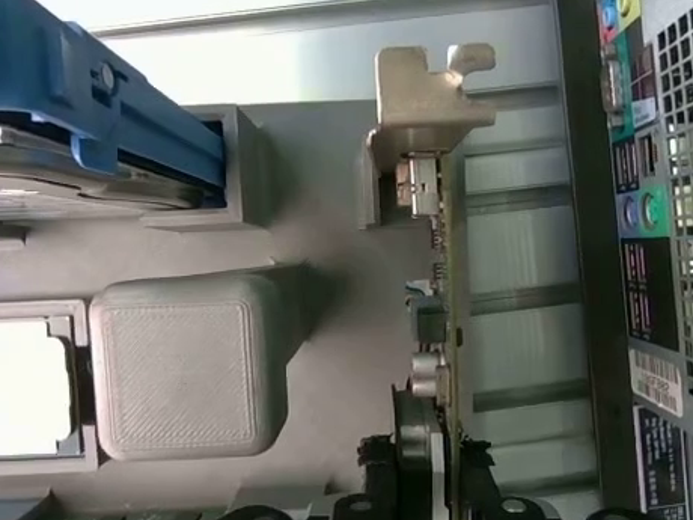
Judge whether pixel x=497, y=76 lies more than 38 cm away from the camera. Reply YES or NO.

NO

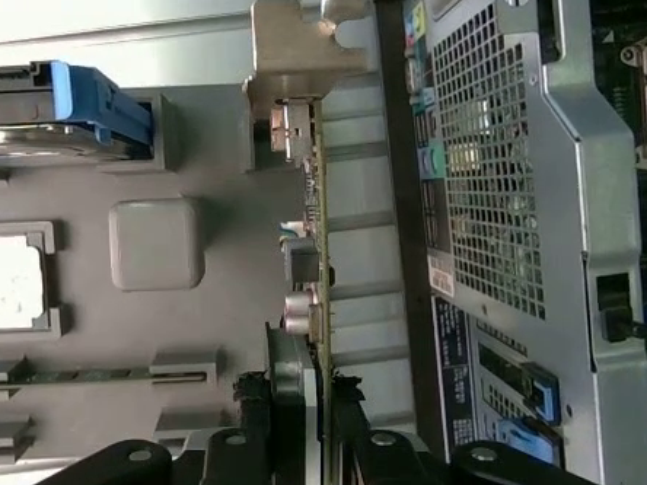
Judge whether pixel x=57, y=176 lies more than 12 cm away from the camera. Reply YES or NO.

YES

